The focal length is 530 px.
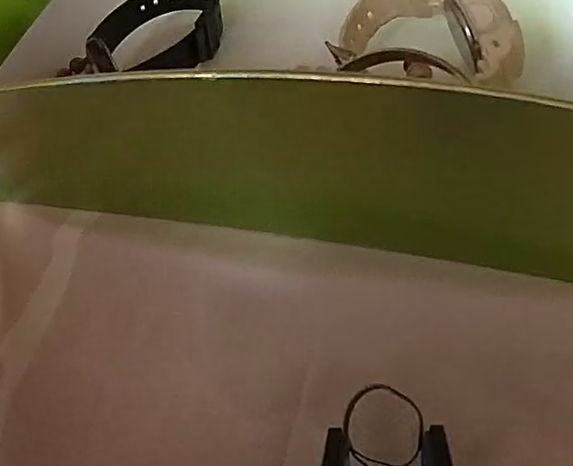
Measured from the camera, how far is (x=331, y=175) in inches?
5.22

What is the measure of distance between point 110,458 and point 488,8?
183 millimetres

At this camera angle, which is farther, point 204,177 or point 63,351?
point 63,351

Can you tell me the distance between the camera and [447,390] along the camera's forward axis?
0.134 metres

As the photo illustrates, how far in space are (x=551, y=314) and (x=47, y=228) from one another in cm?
18.8

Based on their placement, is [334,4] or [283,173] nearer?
[283,173]

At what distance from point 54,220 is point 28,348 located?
0.175 ft

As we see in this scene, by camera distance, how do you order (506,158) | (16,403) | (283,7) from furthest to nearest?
(283,7), (16,403), (506,158)

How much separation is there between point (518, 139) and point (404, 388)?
7.4 centimetres

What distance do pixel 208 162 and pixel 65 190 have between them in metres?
0.079

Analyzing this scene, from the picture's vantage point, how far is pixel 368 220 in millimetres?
147

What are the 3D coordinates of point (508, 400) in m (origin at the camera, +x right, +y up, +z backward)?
(0.058, -0.044, -0.128)

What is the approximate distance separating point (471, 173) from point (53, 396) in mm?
149

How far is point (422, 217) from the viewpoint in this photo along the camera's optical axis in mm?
136

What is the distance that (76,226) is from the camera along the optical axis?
20.0cm

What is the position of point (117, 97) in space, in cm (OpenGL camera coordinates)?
(-4.3, 3.5, -12.7)

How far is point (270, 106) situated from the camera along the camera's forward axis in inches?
4.53

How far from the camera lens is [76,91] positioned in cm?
12.9

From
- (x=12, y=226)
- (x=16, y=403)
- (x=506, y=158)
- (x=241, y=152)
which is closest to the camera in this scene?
(x=506, y=158)

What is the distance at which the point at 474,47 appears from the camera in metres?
0.158

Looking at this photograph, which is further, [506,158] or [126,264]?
[126,264]

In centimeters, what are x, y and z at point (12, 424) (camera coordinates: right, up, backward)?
(-10.1, -6.3, -16.5)

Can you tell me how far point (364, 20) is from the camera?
7.51 inches
